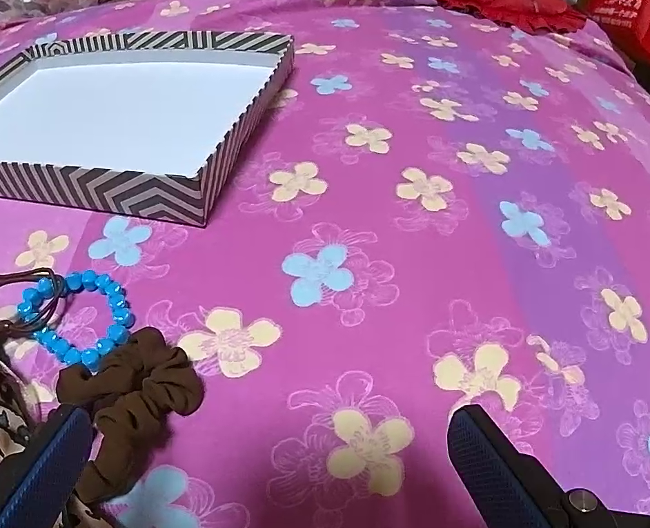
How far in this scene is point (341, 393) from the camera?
178 mm

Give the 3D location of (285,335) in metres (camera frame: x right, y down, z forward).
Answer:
(-0.018, 0.033, 0.196)

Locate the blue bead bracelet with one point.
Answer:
[80, 312]

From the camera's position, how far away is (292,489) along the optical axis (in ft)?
0.490

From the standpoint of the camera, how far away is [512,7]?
1.944ft

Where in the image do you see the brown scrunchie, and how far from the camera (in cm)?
(139, 391), 15.1 cm

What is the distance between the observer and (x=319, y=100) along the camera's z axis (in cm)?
34.3

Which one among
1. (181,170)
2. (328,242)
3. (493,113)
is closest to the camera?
(328,242)

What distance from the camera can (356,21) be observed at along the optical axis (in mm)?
506

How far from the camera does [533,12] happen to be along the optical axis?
588mm

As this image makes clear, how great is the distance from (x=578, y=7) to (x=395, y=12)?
37.48 inches

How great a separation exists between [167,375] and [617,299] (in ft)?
0.863

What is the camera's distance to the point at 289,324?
7.86 inches

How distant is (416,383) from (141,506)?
0.424 feet

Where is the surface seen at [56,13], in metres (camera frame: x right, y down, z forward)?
(-0.554, -0.564, 0.670)

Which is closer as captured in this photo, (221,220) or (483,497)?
(483,497)

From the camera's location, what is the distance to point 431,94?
37.2cm

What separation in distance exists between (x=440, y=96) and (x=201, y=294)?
0.966ft

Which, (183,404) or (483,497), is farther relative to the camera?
(183,404)
